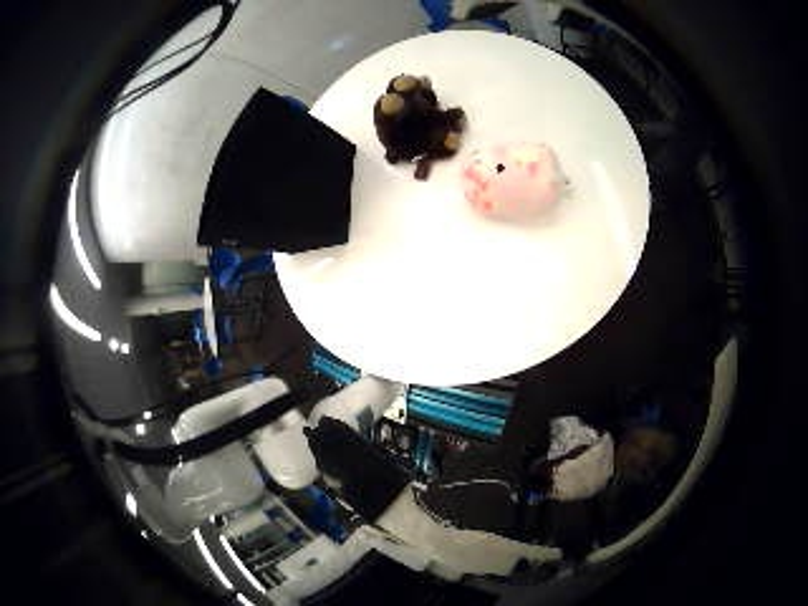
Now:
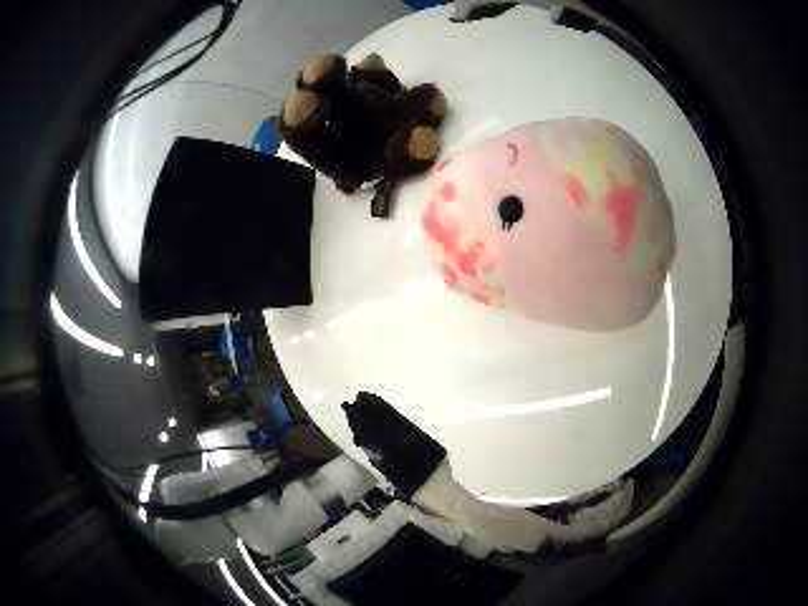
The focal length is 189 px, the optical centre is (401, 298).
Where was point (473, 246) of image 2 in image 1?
[486, 180]
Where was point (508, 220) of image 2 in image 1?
[499, 171]
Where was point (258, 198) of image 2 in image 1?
[320, 154]
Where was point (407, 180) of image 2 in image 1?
[440, 159]
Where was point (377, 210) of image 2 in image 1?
[419, 175]
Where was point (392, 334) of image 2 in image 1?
[425, 248]
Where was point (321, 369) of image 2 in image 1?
[352, 295]
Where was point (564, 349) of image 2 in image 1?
[526, 242]
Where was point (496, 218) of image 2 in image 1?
[495, 170]
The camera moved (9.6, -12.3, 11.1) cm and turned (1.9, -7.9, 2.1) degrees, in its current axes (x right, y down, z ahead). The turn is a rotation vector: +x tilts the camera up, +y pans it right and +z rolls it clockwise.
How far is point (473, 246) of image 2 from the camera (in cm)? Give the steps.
In image 1: (486, 180)
Lens distortion: too large to triangulate
Depth by eye ≈ 7.6 cm
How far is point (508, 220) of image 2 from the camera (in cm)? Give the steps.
In image 1: (499, 171)
Lens distortion: too large to triangulate
Depth by eye ≈ 6.0 cm
